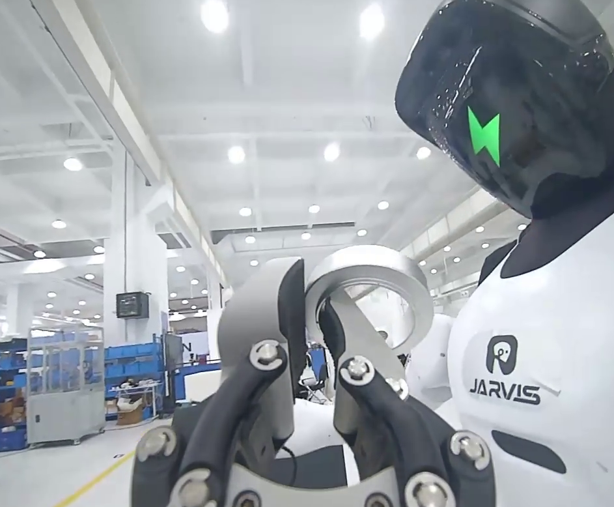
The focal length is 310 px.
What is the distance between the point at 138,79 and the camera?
487.4 cm

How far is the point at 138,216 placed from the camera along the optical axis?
251.34 inches

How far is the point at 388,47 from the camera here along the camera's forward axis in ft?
15.217

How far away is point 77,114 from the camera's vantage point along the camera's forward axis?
4.889m

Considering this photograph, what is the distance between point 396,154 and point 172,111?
4.216 m

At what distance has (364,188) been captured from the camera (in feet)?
24.008

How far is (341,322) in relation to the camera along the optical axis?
0.345ft

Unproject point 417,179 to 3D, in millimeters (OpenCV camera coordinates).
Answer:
(2479, -1657, 7161)

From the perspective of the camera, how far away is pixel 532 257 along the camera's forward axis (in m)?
0.287

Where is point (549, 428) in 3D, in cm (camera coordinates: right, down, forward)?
(16.2, 11.6, 18.6)

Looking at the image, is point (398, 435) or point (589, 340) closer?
point (398, 435)

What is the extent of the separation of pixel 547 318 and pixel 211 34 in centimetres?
534.2

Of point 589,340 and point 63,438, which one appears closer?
point 589,340

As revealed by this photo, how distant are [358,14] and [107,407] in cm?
799.5

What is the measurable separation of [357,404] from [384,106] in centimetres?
608.2

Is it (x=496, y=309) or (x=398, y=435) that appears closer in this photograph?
(x=398, y=435)

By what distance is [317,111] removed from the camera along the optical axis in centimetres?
553.8
